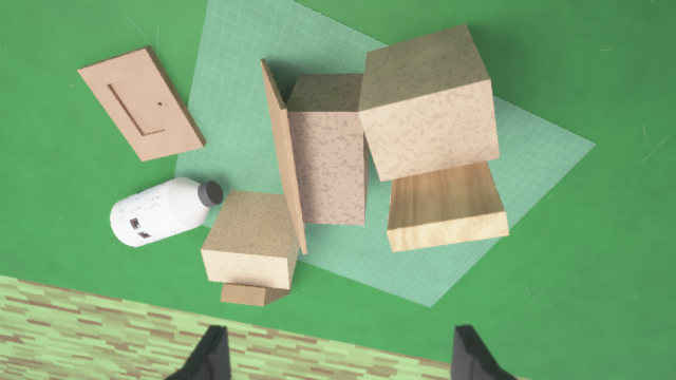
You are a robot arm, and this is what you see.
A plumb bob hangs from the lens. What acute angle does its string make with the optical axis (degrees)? 39°.
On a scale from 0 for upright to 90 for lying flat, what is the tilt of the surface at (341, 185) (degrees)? 90°.
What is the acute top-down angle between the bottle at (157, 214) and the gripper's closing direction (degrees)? 26°.
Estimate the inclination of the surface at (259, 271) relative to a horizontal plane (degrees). 0°.
